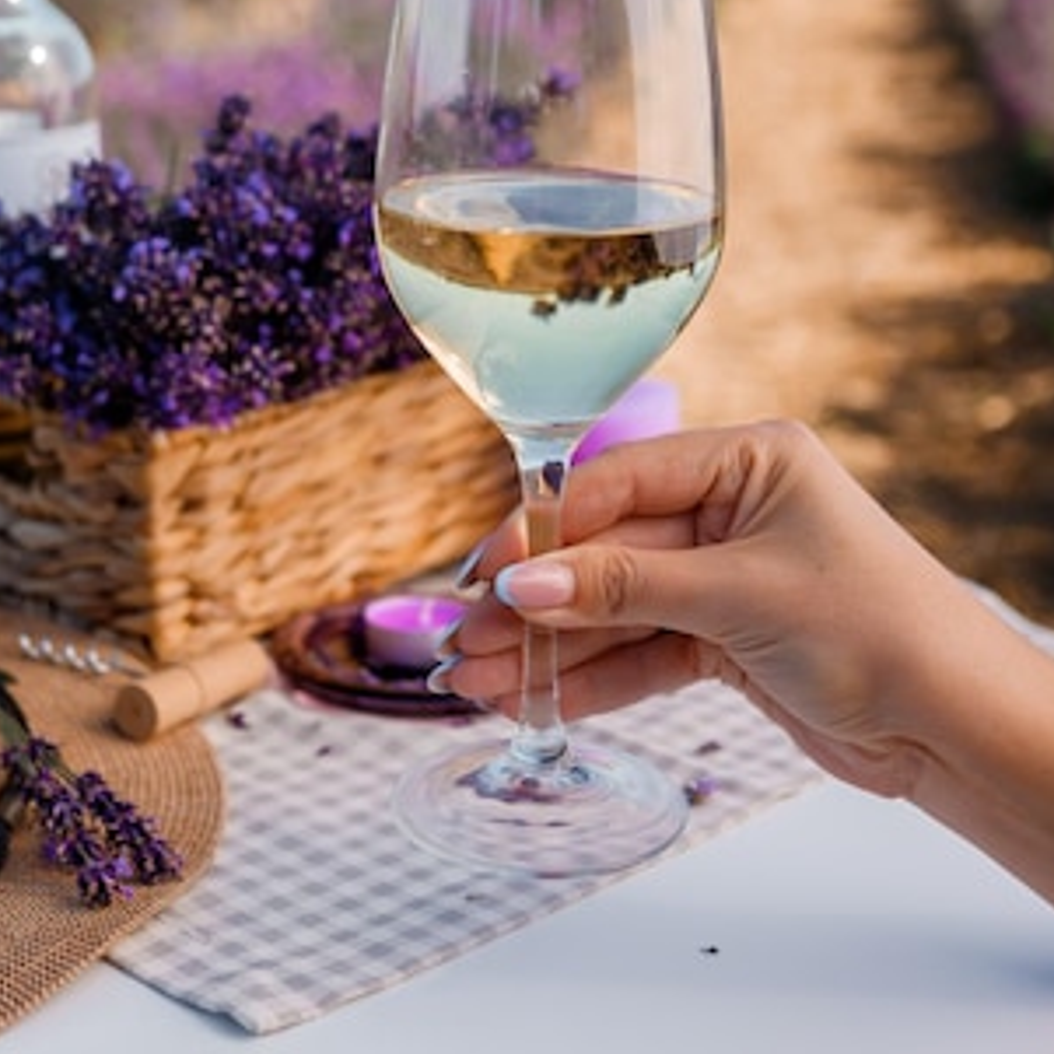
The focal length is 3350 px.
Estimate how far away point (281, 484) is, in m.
1.001
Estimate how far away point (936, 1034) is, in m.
0.797
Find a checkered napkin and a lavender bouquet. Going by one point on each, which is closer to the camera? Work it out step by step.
Checkered napkin: pixel (379, 884), depth ≈ 86.0 cm
Lavender bouquet: pixel (162, 285), depth ≈ 95.9 cm
Comparison: 86.0 < 95.9
Answer: checkered napkin
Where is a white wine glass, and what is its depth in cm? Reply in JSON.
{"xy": [551, 243], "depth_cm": 80.8}
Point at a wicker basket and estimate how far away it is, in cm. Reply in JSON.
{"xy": [183, 498], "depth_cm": 97.6}
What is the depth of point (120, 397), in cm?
96.9
